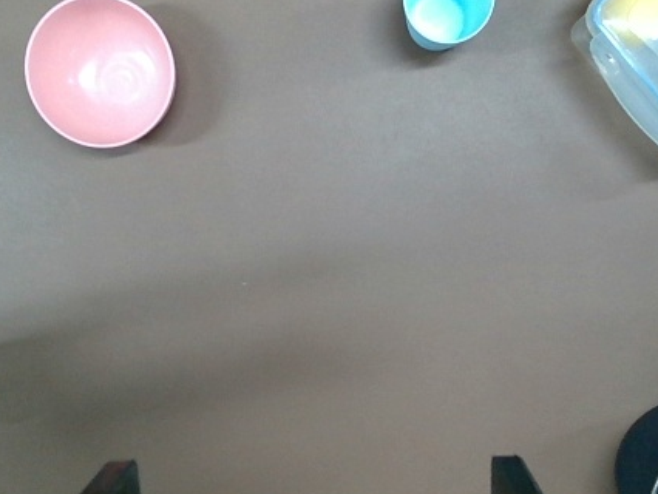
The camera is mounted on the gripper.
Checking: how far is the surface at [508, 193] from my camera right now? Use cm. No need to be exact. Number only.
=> 59
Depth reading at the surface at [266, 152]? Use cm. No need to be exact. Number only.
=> 59
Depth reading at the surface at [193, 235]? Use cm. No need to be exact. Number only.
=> 61
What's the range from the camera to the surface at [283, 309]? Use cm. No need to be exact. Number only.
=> 61
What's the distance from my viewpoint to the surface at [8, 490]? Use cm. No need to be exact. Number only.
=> 66
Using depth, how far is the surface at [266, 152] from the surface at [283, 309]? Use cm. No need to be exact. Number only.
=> 16
